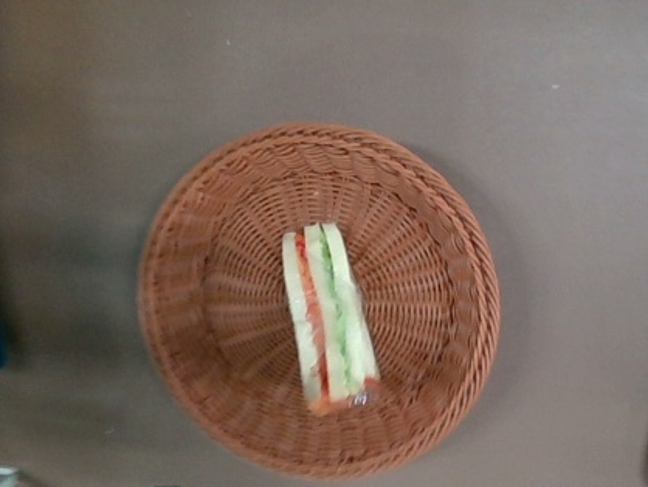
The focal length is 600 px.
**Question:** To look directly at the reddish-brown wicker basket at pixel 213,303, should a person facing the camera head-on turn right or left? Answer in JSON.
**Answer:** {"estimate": "right"}

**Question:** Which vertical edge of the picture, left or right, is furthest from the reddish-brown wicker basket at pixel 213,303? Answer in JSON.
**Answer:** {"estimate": "right"}

